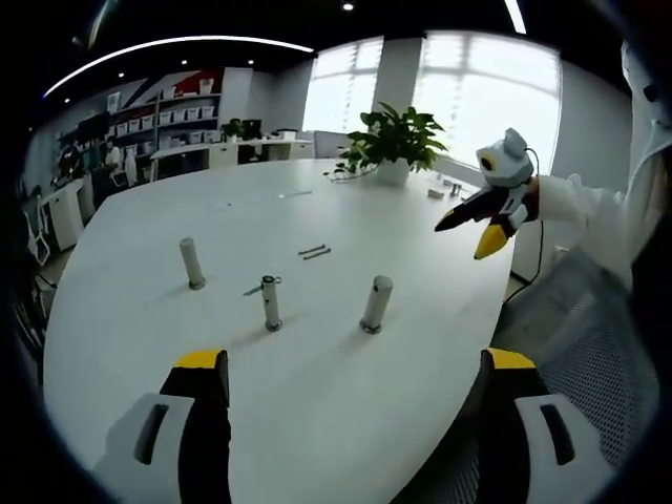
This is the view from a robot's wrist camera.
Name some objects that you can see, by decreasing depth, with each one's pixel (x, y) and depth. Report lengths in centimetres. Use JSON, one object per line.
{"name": "white storage bin", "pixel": [210, 135], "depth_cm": 367.7}
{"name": "white storage bin", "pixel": [194, 137], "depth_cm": 343.4}
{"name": "white storage bin", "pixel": [207, 111], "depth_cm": 335.4}
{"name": "white storage bin", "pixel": [192, 113], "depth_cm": 312.1}
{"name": "green potted plant", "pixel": [232, 130], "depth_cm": 253.6}
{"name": "green potted plant", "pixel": [394, 144], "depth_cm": 79.4}
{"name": "metal cylindrical pin", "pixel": [196, 279], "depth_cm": 23.4}
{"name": "metal cylindrical pin", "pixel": [273, 322], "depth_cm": 21.1}
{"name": "metal cylindrical pin", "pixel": [380, 293], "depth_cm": 20.6}

